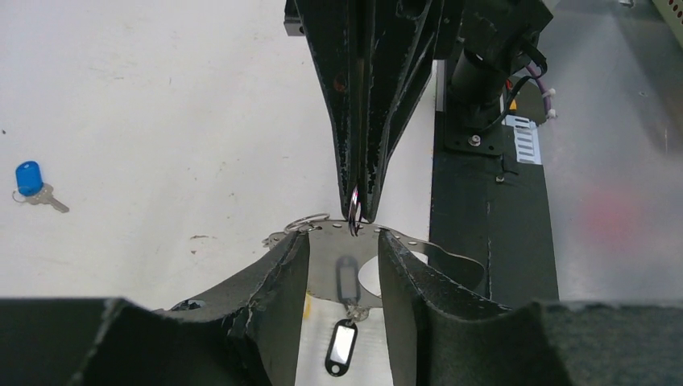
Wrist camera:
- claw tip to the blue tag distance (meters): 0.404
